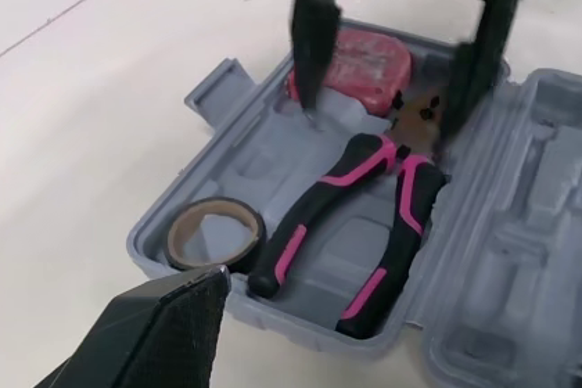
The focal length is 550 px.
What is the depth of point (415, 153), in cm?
26.7
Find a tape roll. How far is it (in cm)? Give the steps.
Position in the image: (189, 219)
Edges: (167, 231), (264, 237)
Span in the image = sqrt((264 - 167)^2 + (237 - 231)^2) = 97 px
True span ≈ 4.2 cm
Depth = focal length * true span / span in the image = 550 * 4.2 / 97 = 23.8 cm
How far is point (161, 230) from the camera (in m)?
0.237
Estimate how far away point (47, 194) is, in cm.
26.6
